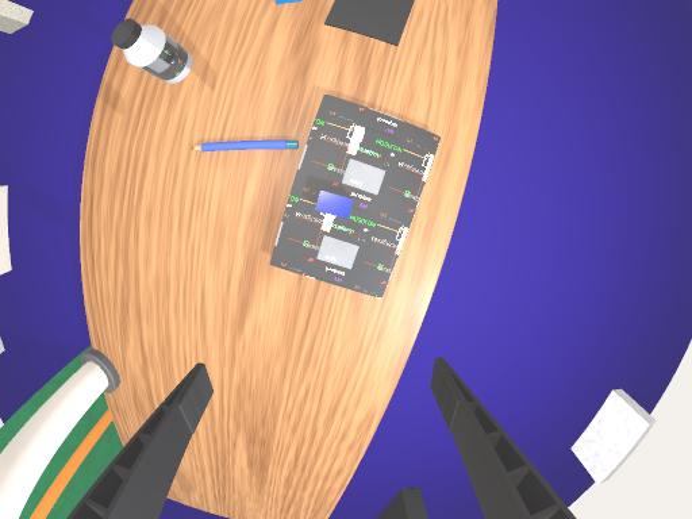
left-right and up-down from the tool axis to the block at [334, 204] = Right by 8 millimeters; up by 54 millimeters.
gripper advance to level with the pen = 220 millimeters.
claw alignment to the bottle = Left by 174 millimeters; up by 229 millimeters.
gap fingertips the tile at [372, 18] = 371 millimeters.
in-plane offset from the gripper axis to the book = Right by 43 millimeters; up by 84 millimeters.
